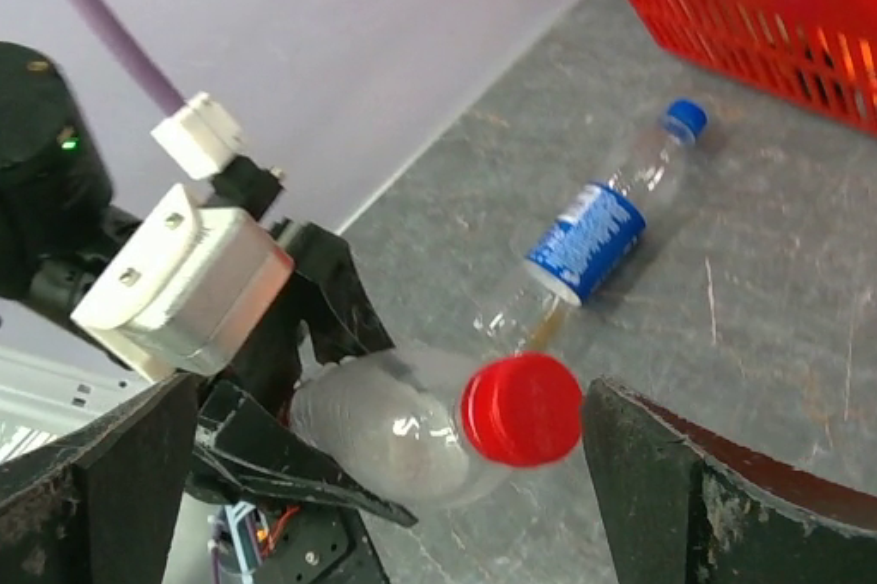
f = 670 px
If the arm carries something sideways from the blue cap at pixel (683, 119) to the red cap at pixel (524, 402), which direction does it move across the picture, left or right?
Left
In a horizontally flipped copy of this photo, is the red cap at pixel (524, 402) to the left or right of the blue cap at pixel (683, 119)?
Right
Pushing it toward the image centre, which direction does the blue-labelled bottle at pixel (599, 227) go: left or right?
Left
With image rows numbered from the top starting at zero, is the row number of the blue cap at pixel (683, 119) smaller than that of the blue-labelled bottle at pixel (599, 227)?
Yes
